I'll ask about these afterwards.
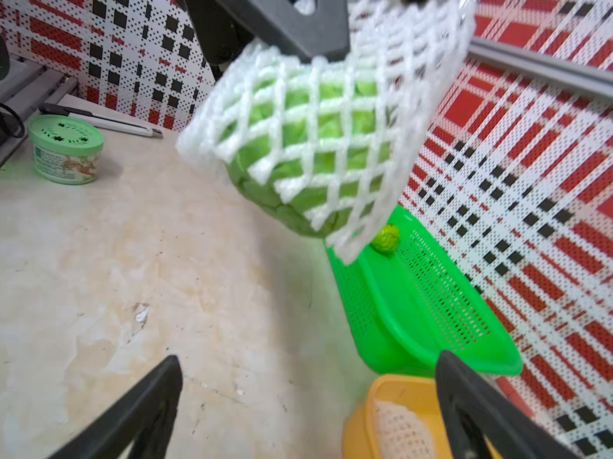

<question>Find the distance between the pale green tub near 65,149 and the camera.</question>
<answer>11.5 inches</answer>
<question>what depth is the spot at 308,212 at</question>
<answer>2.8 inches</answer>
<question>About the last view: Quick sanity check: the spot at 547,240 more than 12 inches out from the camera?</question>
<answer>yes</answer>
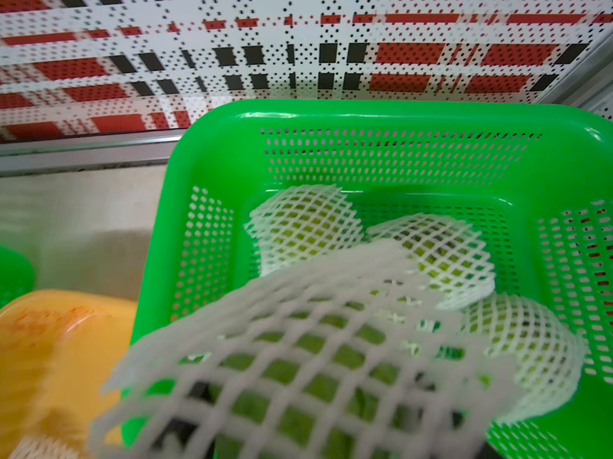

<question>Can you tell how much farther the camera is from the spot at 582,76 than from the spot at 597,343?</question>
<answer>2.8 inches</answer>
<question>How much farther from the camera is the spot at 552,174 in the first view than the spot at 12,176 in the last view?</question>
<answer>6.9 inches</answer>
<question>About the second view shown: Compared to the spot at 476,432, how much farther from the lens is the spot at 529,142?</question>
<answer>6.6 inches</answer>
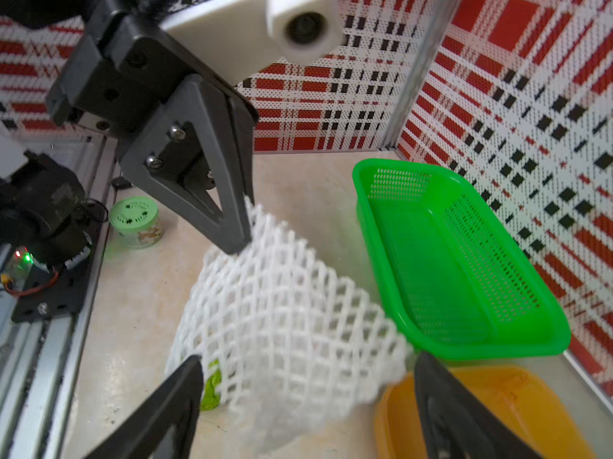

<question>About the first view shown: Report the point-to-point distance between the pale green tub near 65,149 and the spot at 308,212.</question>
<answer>14.4 inches</answer>
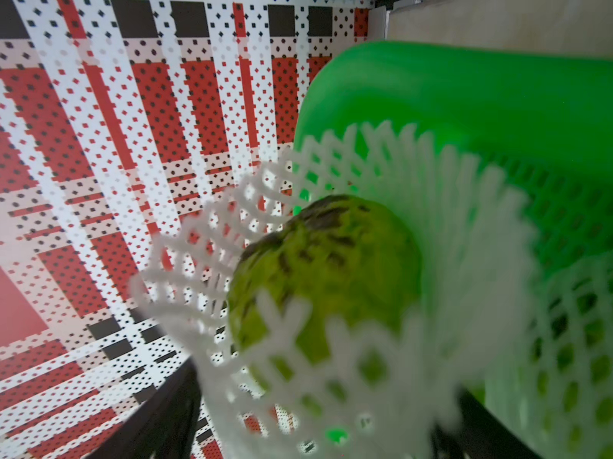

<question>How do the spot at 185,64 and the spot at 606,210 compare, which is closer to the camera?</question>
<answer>the spot at 606,210</answer>
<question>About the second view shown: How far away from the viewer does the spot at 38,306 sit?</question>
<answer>8.5 inches</answer>
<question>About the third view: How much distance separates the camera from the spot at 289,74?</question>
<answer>24.2 inches</answer>
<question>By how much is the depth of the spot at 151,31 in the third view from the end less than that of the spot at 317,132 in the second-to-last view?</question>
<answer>20.0 inches</answer>
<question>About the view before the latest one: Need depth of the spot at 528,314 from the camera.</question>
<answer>15.9 inches</answer>
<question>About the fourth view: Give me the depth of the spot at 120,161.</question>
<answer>8.0 inches</answer>
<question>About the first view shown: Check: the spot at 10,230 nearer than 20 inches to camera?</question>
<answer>yes</answer>
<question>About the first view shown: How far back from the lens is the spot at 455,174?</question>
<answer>25.0 inches</answer>
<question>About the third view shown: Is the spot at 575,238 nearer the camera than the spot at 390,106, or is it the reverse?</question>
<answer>the spot at 575,238</answer>
